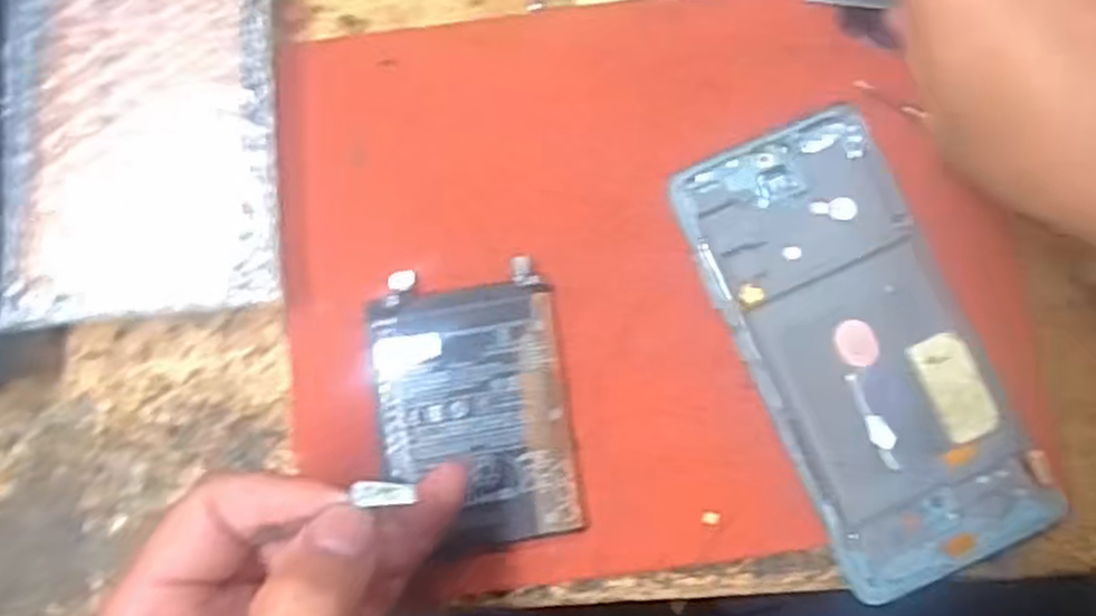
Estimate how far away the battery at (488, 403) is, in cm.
29.8
